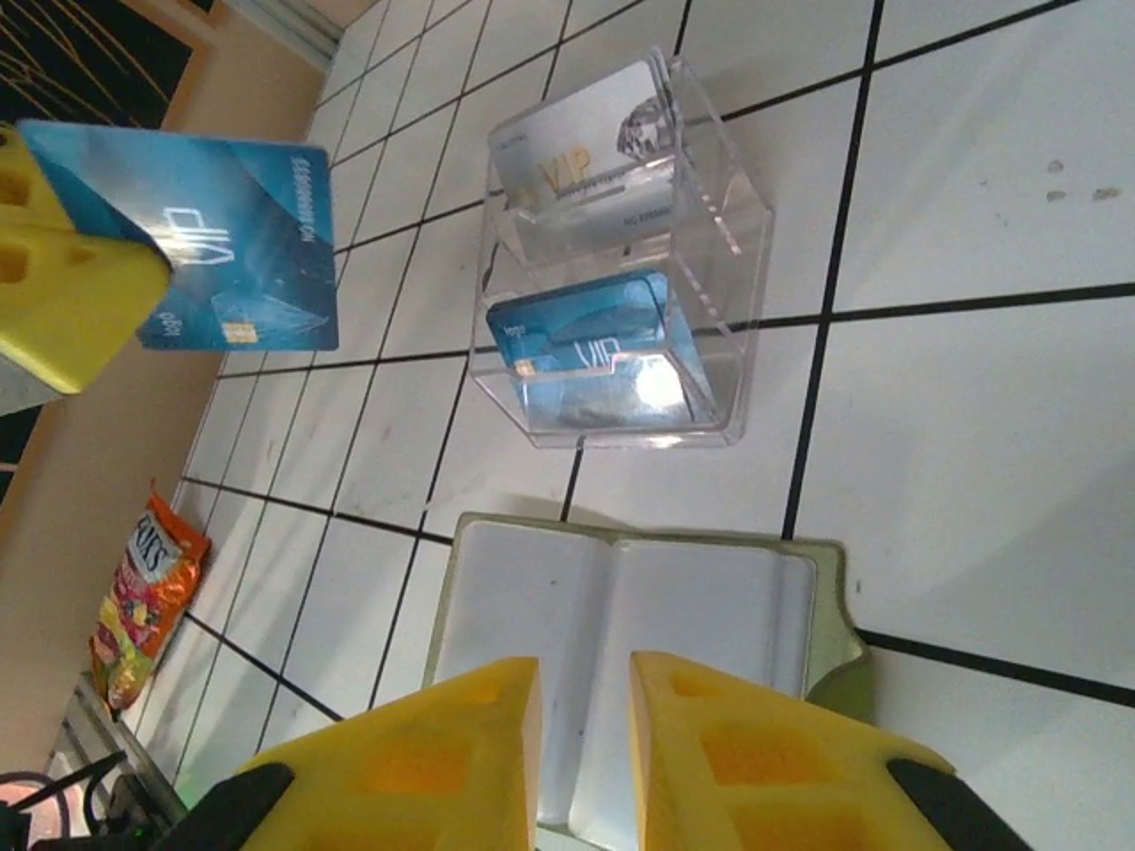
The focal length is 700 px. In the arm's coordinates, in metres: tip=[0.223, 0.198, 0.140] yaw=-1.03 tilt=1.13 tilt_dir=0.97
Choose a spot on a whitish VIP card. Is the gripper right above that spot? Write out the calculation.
Whitish VIP card: at (577, 151)
Going straight down, the gripper lands at: (923, 745)
Offset right in the picture: about -0.054 m
Offset up in the picture: about 0.206 m
Picture right, in the arm's axes = (cos(yaw), sin(yaw)) = (cos(-1.03), sin(-1.03)) = (0.515, -0.857)
Picture up, in the arm's axes = (-sin(yaw), cos(yaw)) = (0.857, 0.515)
Move = offset right * picture right + offset up * picture up = -0.054 * (0.515, -0.857) + 0.206 * (0.857, 0.515) = (0.149, 0.152) m
New position = tip + move = (0.223, 0.198) + (0.149, 0.152) = (0.372, 0.350) m
Distance to move = sqrt(0.149^2 + 0.152^2) = 0.213 m
Lined up (within 0.02 m)? 0.213 >= 0.02, so no
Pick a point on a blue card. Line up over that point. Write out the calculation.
Blue card: at (586, 355)
Going straight down, the gripper lands at: (923, 745)
Offset right in the picture: about -0.074 m
Offset up in the picture: about 0.135 m
Picture right, in the arm's axes = (cos(yaw), sin(yaw)) = (cos(-1.03), sin(-1.03)) = (0.515, -0.857)
Picture up, in the arm's axes = (-sin(yaw), cos(yaw)) = (0.857, 0.515)
Move = offset right * picture right + offset up * picture up = -0.074 * (0.515, -0.857) + 0.135 * (0.857, 0.515) = (0.078, 0.133) m
New position = tip + move = (0.223, 0.198) + (0.078, 0.133) = (0.301, 0.331) m
Distance to move = sqrt(0.078^2 + 0.133^2) = 0.154 m
Lined up to begin with (within 0.02 m)? 0.154 >= 0.02, so no
